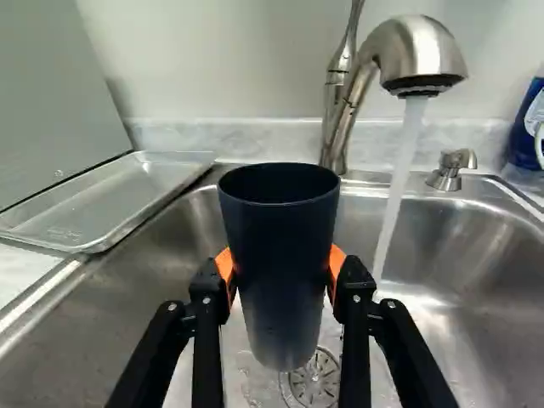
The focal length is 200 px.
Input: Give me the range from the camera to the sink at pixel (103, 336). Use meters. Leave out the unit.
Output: 0.239
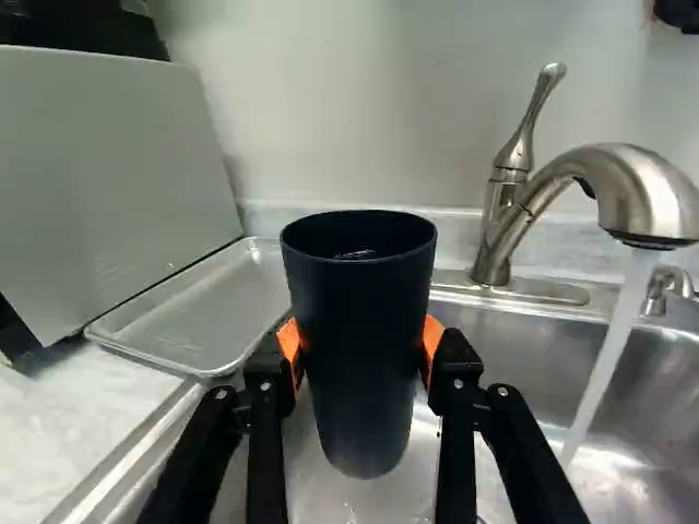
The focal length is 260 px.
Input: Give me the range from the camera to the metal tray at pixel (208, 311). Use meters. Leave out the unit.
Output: 0.380
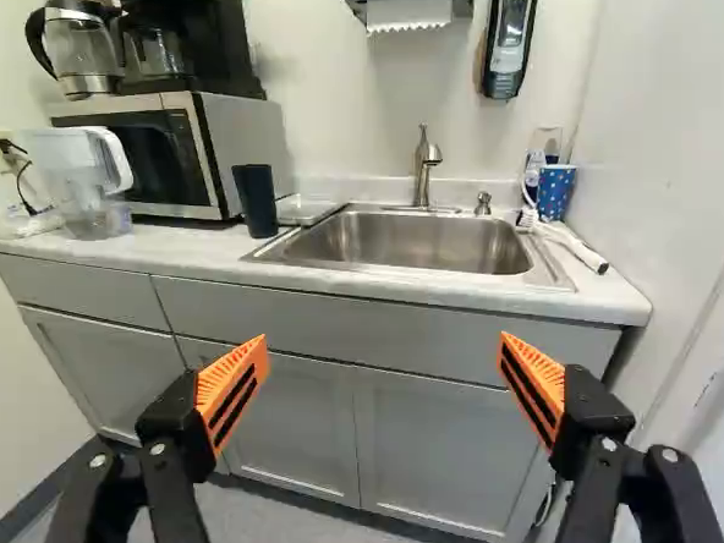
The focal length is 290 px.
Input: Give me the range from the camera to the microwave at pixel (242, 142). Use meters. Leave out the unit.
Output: 0.834
